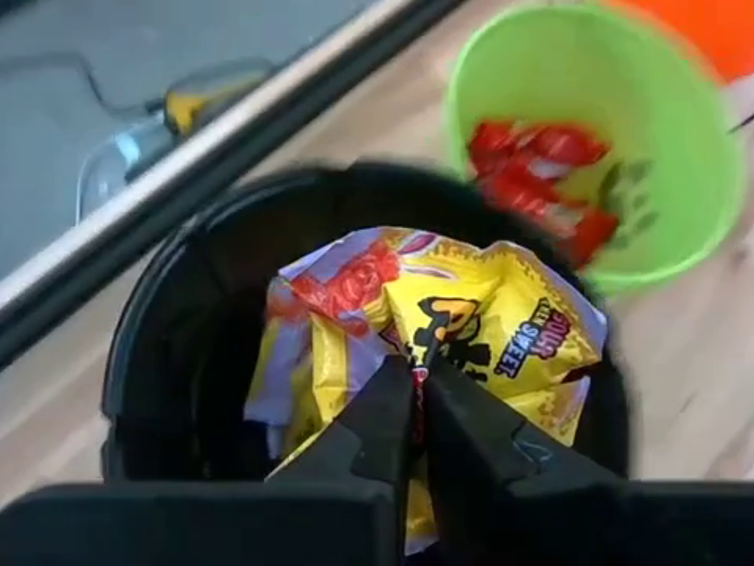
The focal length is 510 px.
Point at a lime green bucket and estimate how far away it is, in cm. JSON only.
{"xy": [578, 63], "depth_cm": 28.0}
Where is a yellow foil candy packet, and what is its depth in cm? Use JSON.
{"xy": [412, 293], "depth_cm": 11.1}
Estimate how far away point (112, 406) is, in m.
0.16
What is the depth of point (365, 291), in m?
0.12
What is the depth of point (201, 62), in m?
1.30
